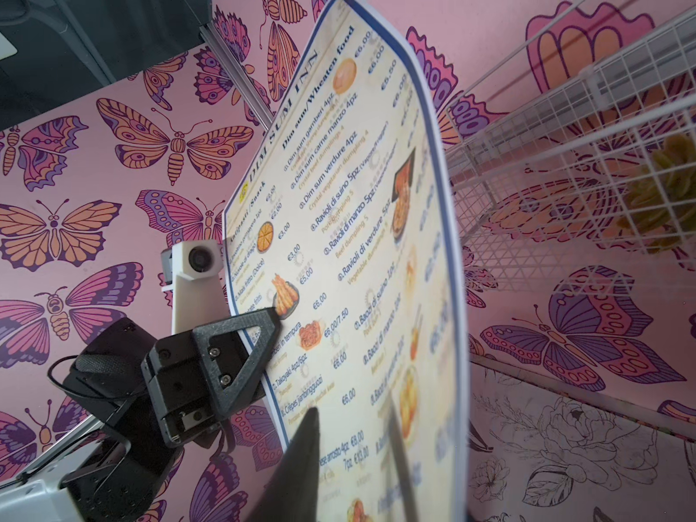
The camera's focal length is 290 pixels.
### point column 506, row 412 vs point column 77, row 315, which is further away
Point column 77, row 315.

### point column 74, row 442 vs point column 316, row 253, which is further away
Point column 74, row 442.

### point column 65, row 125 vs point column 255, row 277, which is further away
Point column 65, row 125.

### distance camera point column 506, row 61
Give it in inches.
10.3 inches.

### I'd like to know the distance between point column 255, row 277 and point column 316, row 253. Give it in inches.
2.9 inches.

